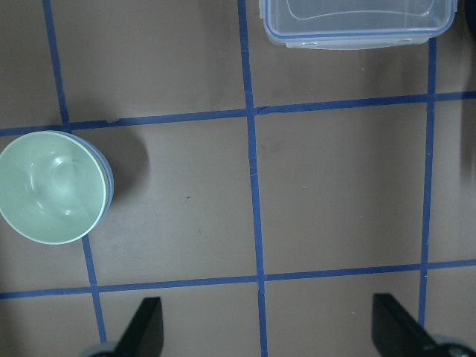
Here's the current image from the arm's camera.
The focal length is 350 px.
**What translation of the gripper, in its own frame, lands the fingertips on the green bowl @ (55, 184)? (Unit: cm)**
Left by 26.0 centimeters, up by 1.6 centimeters and forward by 30.7 centimeters

